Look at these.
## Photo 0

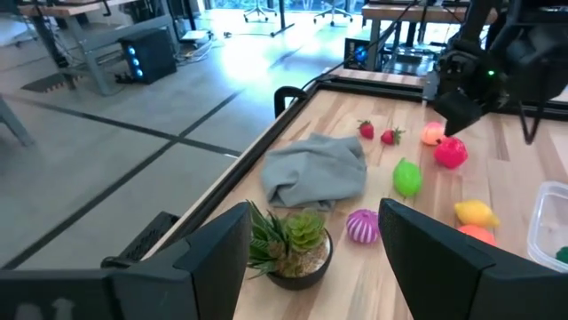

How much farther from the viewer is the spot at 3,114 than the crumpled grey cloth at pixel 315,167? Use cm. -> 175 cm
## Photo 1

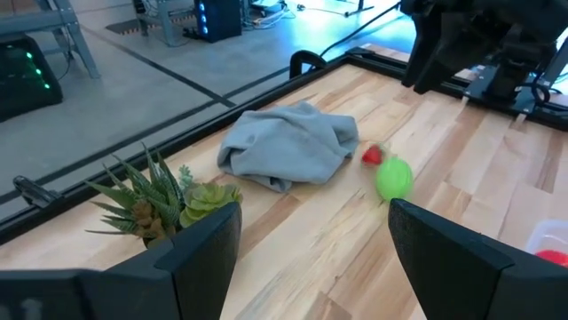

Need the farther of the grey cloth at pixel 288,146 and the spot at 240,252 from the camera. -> The grey cloth at pixel 288,146
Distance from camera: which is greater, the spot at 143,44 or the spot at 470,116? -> The spot at 143,44
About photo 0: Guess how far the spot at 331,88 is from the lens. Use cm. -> 89 cm
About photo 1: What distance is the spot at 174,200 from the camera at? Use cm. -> 28 cm
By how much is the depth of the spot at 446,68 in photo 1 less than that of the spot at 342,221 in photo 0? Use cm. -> 20 cm
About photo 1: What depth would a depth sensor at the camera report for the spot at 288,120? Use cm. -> 45 cm
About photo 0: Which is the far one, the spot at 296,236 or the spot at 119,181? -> The spot at 119,181
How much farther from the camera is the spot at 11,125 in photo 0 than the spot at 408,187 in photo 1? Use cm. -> 193 cm
